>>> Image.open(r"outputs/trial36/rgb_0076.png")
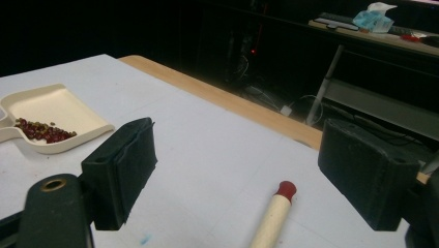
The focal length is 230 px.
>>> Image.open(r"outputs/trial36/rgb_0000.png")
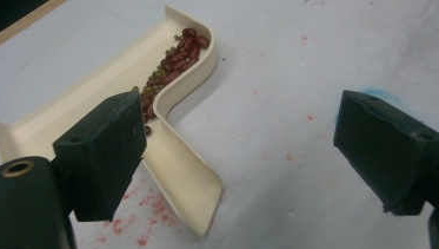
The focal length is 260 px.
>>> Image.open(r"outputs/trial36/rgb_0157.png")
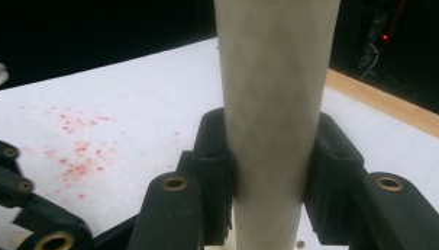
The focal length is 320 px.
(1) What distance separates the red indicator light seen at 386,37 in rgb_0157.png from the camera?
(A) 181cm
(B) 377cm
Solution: (A) 181cm
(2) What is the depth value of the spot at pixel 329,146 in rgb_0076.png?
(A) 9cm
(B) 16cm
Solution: (A) 9cm
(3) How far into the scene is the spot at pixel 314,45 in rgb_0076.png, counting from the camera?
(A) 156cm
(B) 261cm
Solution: (A) 156cm
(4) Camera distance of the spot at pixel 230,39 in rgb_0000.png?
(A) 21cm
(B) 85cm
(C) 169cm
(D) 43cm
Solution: (A) 21cm
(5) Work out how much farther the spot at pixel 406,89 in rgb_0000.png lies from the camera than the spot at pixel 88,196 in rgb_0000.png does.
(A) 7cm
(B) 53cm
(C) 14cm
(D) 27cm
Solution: (A) 7cm
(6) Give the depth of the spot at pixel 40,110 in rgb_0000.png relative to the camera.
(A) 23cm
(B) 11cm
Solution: (A) 23cm
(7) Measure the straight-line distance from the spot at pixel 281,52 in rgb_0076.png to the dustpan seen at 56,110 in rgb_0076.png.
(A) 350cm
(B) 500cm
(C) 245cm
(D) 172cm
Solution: (D) 172cm
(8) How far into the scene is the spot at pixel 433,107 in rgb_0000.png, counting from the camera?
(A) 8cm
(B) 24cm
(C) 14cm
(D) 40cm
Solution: (C) 14cm
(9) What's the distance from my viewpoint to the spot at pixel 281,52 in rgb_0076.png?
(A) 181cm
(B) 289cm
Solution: (A) 181cm
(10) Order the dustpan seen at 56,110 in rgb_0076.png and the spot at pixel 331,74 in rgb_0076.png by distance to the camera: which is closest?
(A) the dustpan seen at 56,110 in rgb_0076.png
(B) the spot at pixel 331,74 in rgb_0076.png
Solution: (A) the dustpan seen at 56,110 in rgb_0076.png
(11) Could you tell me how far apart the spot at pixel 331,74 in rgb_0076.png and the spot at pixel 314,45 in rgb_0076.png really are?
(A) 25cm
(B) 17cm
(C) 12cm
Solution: (A) 25cm
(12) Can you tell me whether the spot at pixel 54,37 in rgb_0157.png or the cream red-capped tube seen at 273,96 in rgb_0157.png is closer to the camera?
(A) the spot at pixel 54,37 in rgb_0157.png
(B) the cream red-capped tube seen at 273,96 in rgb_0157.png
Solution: (B) the cream red-capped tube seen at 273,96 in rgb_0157.png
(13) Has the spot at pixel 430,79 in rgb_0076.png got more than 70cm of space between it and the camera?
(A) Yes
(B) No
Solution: (A) Yes
